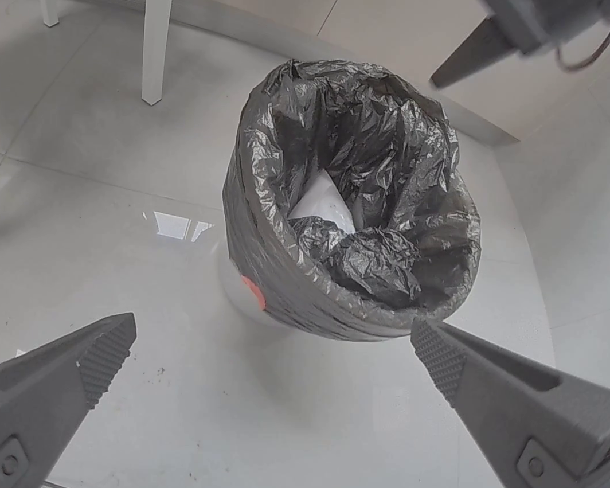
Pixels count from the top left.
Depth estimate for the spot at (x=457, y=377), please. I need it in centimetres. 7.7 centimetres.
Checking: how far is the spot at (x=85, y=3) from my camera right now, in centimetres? 41.5 centimetres.
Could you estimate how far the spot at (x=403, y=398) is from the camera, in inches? 18.4 inches.
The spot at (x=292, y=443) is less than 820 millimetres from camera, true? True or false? True.
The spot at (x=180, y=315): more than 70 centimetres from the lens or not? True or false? False.
